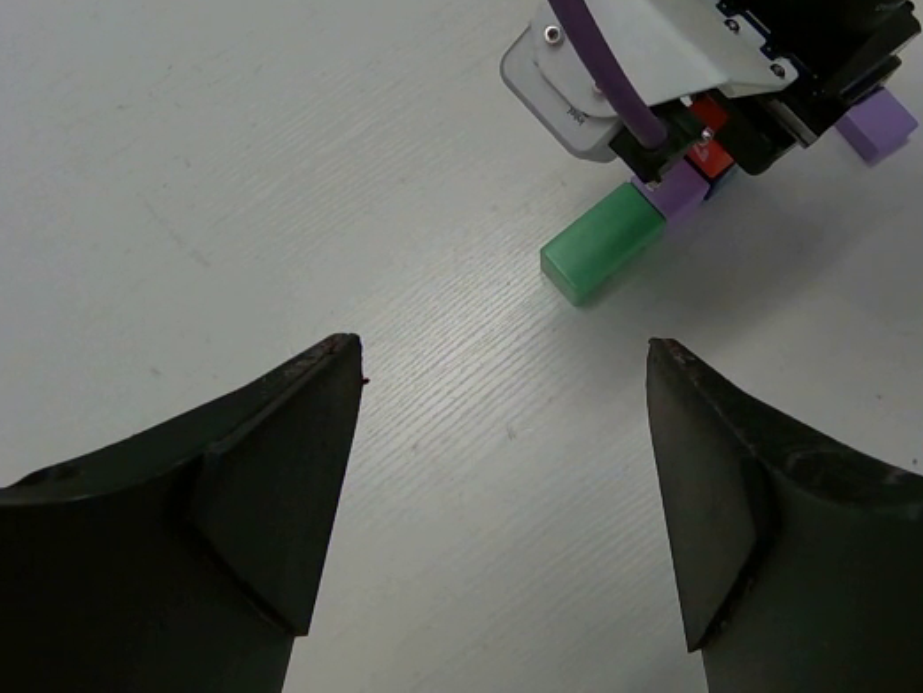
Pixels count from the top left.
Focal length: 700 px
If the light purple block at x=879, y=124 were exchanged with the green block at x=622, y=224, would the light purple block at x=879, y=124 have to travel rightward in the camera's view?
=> no
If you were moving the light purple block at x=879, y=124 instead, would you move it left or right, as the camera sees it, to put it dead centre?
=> left
